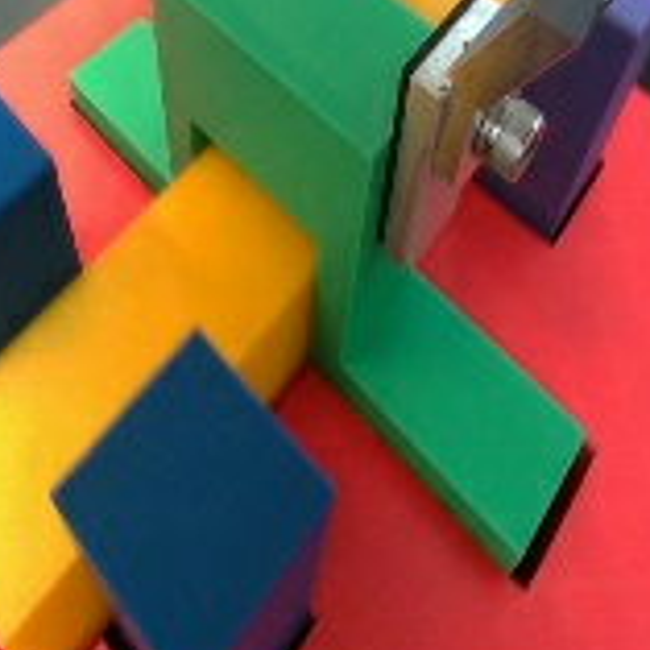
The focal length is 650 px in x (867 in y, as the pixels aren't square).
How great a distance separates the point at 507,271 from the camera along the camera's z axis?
184 millimetres

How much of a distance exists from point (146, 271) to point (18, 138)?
33 millimetres

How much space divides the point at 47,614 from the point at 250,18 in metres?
0.094

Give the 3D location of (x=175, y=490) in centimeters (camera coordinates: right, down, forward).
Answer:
(-2.1, 1.8, 9.3)

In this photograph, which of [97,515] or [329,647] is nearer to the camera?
[97,515]

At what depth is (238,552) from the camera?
0.298 ft

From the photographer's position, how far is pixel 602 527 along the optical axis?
0.518 feet

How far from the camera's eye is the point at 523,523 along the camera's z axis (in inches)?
5.84

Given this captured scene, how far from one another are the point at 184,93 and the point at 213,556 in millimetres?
89

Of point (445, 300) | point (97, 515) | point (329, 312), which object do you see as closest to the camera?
point (97, 515)

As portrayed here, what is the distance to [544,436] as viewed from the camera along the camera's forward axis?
0.157m

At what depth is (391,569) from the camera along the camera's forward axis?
0.489ft

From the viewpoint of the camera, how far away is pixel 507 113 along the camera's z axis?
0.360 ft

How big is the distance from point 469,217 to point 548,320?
3.1cm

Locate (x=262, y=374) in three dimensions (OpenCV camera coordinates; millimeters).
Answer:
(-14, 8, 145)

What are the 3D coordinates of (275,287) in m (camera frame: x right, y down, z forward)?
(-0.011, -0.006, 0.140)

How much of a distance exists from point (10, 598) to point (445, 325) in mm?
108

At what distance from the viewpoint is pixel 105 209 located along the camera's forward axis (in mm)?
181

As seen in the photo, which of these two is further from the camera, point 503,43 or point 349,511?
point 349,511

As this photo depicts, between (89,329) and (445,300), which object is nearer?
(89,329)

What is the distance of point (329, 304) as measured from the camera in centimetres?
14.8

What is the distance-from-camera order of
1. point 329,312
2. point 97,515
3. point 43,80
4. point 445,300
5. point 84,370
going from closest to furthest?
point 97,515, point 84,370, point 329,312, point 445,300, point 43,80
